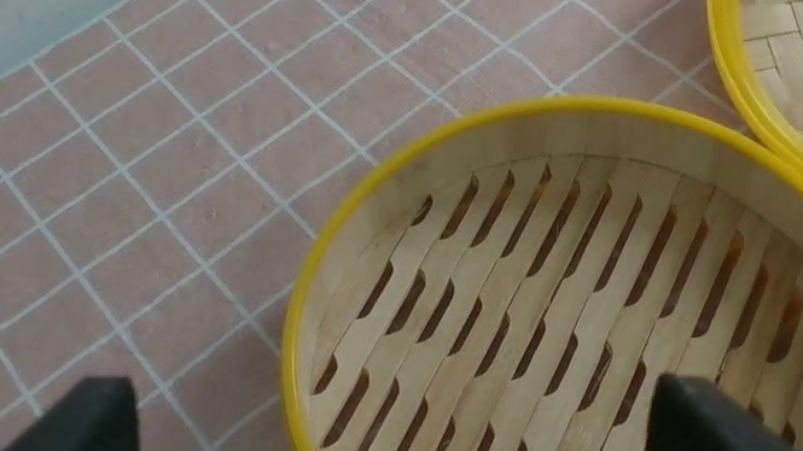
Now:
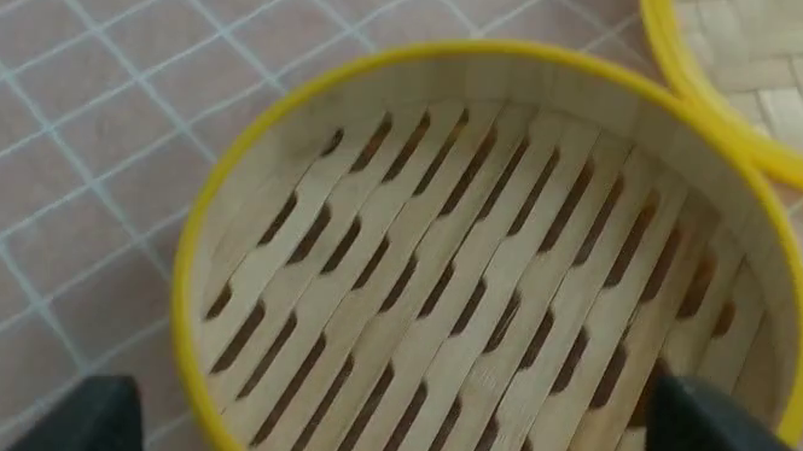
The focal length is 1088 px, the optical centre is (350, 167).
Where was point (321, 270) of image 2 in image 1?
[419, 338]
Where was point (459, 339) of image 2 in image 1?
[554, 398]
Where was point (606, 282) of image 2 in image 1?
[695, 331]
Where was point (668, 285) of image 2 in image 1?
[756, 329]
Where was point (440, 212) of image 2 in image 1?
[528, 272]
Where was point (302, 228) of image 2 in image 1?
[399, 297]
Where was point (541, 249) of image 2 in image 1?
[629, 301]
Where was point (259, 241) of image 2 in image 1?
[359, 313]
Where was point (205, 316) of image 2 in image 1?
[314, 390]
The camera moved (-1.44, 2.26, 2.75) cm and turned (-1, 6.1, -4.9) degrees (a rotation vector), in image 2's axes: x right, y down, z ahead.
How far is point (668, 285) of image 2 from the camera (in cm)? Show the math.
Same point in image 1: (756, 329)
Lens distortion: small
Without the rotation = (756, 329) rotated by (1, -6.1, 4.9) degrees = (614, 333)
Parallax in x = 614 - 668 = -54 px
Pixels from centre = 614 - 350 = 264 px
Depth = (focal length * move right - pixels from centre * move ahead) / parallax = (1088 * (-1.44) - 264 * 2.75) / (-54) = (-1566.72 - 726) / (-54) = -2292.72 / (-54) = 42.5 cm
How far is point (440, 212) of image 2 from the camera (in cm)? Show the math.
Same point in image 1: (528, 272)
Lens distortion: small
Without the rotation = (528, 272) rotated by (1, -6.1, 4.9) degrees = (402, 262)
Parallax in y = 262 - 212 = 50 px
Pixels from centre = 262 - 167 = 95 px
Depth = (focal length * move down - pixels from centre * move ahead) / parallax = (1088 * 2.26 - 95 * 2.75) / 50 = (2458.88 - 261.25) / 50 = 2197.63 / 50 = 44.0 cm
